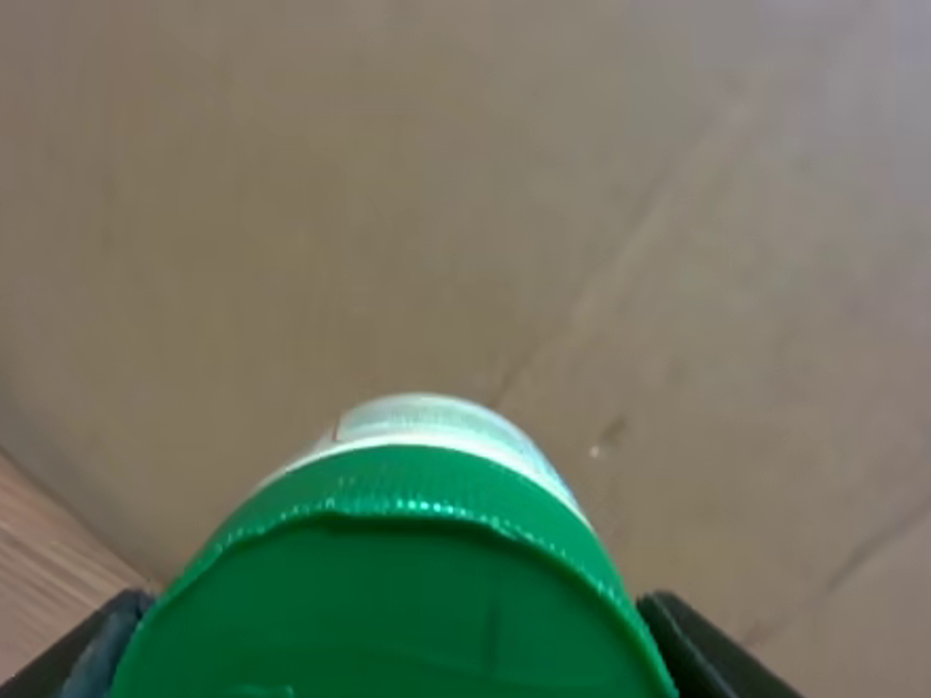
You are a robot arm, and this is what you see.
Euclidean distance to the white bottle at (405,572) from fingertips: 2.9 centimeters
